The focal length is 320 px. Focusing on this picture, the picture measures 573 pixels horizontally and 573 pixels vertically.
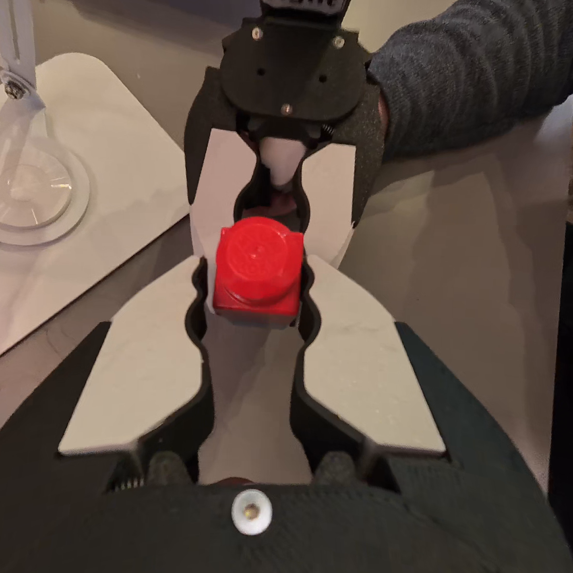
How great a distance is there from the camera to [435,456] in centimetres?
6.4

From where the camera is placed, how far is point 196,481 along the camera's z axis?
22.8 centimetres

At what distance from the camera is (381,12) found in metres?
0.357

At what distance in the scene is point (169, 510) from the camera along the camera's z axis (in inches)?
1.86

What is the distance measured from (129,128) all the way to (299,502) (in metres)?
0.294

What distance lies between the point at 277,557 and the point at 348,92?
0.179 meters

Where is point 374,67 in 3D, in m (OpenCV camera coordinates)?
(0.062, -0.163, 0.251)

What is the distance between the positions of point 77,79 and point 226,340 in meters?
0.246

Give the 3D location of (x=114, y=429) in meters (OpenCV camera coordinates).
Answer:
(-0.035, 0.028, 0.061)

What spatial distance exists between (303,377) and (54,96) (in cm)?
30.7

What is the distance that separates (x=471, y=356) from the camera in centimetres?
31.5

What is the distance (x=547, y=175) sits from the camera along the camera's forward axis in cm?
38.1

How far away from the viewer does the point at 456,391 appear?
77 mm

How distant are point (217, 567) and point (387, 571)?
0.023 m

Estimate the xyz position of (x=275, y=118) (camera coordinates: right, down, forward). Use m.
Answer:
(-0.007, -0.083, 0.161)

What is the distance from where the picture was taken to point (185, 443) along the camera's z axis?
69 mm

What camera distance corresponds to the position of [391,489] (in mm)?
59
